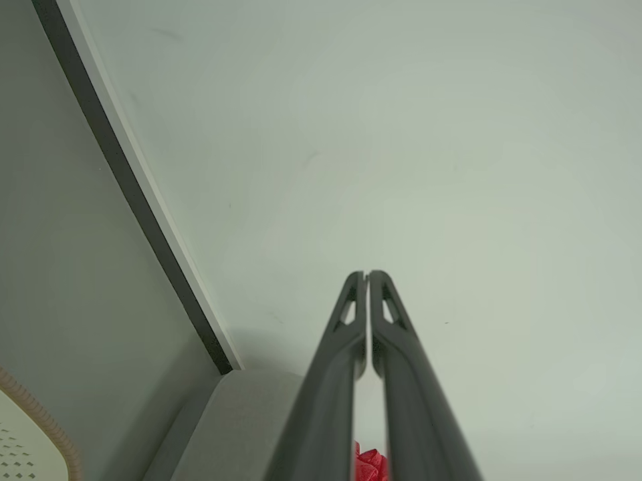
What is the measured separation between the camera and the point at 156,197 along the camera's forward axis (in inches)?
25.11

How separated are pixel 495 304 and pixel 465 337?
111mm

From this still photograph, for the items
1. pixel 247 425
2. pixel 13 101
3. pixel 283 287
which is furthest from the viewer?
pixel 283 287

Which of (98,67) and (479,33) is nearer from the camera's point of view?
(479,33)

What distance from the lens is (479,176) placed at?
0.530 meters

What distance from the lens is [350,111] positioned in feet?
1.693

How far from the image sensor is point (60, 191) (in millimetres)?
536

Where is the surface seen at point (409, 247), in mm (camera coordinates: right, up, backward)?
(173, -13, -618)

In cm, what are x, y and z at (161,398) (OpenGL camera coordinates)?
(-32.7, -32.7, -68.8)

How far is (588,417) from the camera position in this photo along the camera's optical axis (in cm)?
78.0

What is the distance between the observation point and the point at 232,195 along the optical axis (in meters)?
0.622

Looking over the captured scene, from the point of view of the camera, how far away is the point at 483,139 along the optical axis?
501 millimetres

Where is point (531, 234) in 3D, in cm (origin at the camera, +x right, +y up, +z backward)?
(39.3, 1.2, -56.5)

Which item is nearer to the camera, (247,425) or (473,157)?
(473,157)

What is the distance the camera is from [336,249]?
25.45 inches

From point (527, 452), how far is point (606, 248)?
0.751 m

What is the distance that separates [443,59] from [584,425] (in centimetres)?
103.3

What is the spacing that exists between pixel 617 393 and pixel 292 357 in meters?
0.850

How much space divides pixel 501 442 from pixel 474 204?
81.0 cm

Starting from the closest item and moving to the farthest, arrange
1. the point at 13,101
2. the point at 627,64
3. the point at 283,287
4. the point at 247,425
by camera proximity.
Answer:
the point at 627,64
the point at 13,101
the point at 247,425
the point at 283,287

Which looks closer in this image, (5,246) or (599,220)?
(5,246)

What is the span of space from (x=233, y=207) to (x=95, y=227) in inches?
8.97

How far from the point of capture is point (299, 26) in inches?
18.54
